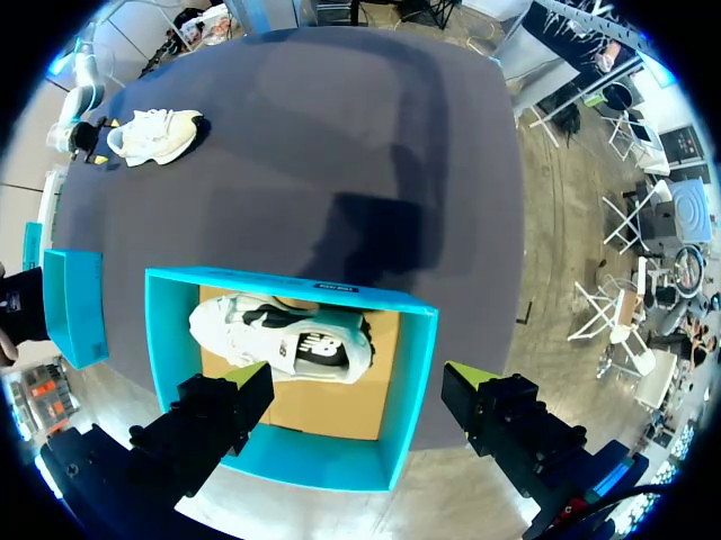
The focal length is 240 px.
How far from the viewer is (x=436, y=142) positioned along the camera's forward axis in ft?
1.213

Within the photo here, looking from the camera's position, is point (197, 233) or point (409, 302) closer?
point (409, 302)

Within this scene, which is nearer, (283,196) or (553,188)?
(283,196)

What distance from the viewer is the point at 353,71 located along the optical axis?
357mm

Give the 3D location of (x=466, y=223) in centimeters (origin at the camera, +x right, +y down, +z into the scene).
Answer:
(18.7, -9.0, 37.7)

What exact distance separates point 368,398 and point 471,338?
212 mm

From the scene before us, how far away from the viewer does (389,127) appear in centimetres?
36.6

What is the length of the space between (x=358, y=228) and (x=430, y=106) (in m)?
0.295

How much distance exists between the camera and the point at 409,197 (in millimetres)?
372

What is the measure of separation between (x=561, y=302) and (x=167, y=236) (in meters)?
2.033

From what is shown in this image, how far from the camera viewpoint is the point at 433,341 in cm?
23.8

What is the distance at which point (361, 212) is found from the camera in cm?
37.0

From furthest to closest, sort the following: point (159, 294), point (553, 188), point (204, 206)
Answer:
point (553, 188) → point (204, 206) → point (159, 294)

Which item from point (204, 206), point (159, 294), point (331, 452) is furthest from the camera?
point (204, 206)

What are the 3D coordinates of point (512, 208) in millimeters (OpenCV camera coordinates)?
(296, -129, 379)

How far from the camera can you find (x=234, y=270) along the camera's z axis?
1.199ft

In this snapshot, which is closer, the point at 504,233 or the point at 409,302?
the point at 409,302

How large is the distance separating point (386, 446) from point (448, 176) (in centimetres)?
47.1

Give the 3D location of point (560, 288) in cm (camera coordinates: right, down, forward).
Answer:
(140.7, 9.3, 122.2)

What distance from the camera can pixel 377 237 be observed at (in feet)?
1.222

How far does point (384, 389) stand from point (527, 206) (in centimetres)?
144.8

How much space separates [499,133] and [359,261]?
407 mm

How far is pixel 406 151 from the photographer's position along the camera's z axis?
0.369 meters
